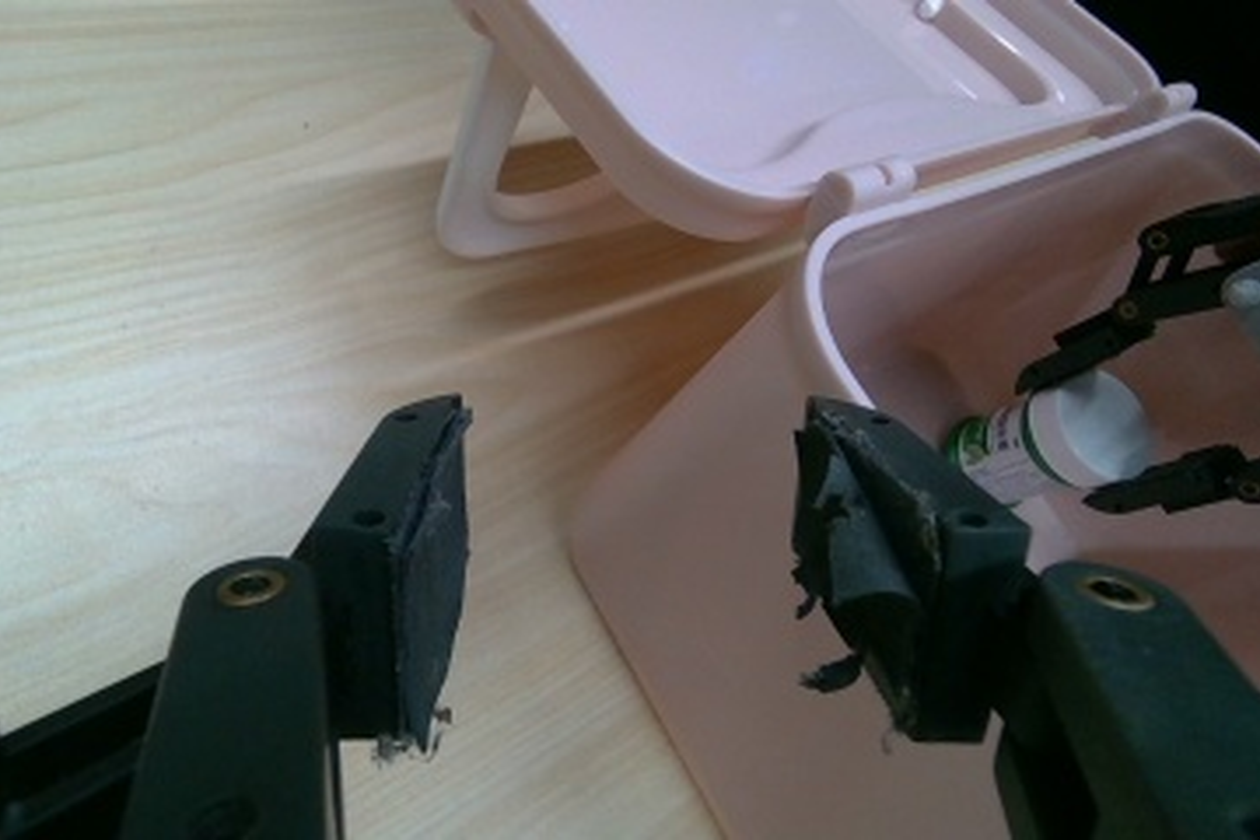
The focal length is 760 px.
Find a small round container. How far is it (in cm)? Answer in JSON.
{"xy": [1069, 439], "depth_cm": 25.1}
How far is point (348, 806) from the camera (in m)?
0.180
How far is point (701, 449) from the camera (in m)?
0.162
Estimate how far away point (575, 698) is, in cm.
21.2
